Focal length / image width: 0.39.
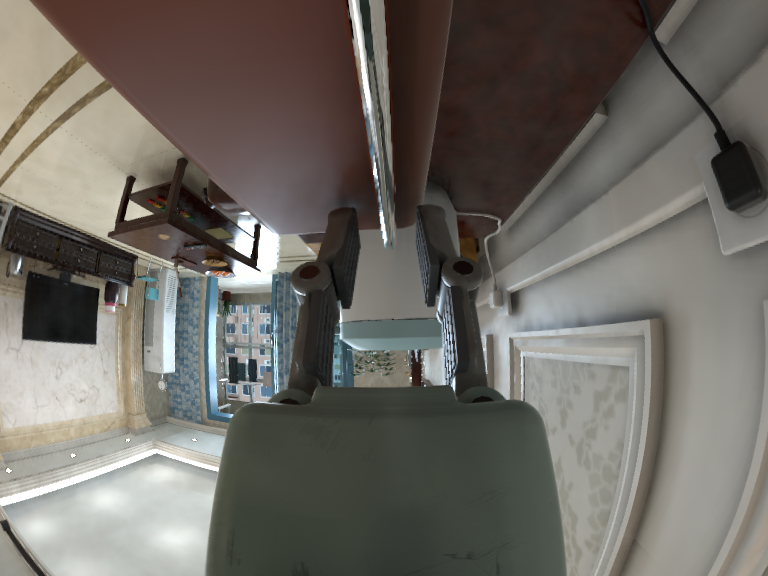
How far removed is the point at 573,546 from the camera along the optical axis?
25.8cm

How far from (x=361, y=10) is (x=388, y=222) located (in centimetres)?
9.9

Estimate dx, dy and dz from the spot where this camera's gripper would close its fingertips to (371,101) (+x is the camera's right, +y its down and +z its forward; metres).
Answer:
(-0.004, -0.022, -0.077)

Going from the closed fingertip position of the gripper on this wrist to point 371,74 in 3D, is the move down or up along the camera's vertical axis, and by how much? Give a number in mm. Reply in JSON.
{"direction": "up", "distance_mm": 23}

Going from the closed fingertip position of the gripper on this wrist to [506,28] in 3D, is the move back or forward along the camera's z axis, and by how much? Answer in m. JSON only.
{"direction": "forward", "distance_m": 0.019}

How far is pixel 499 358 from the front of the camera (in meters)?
0.72

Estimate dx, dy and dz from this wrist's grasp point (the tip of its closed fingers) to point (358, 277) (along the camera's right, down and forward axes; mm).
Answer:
(-35, 6, 256)

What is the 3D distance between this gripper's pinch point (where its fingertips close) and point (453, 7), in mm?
190

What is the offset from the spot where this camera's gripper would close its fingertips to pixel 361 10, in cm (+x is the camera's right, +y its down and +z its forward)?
(-0.5, -2.6, -10.1)

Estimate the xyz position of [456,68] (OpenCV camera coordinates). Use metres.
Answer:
(0.064, -0.193, 0.206)

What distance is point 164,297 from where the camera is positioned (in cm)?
368.2

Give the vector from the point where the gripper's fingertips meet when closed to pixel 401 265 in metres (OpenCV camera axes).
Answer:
(0.020, -0.008, 0.236)

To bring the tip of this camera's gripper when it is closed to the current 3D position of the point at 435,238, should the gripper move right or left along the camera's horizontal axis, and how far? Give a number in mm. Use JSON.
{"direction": "right", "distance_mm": 19}

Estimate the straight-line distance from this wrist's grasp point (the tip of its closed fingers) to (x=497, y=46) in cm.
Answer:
20.5

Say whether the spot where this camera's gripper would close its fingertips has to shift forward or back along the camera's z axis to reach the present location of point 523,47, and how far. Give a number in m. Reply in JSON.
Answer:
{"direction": "forward", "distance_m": 0.035}

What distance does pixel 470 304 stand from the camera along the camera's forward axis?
10.0 cm

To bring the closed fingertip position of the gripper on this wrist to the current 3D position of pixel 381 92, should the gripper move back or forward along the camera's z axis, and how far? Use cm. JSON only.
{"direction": "back", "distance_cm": 8.0}

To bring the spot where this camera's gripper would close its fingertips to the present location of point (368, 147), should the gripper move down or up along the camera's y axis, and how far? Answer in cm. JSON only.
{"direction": "up", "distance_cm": 2.0}
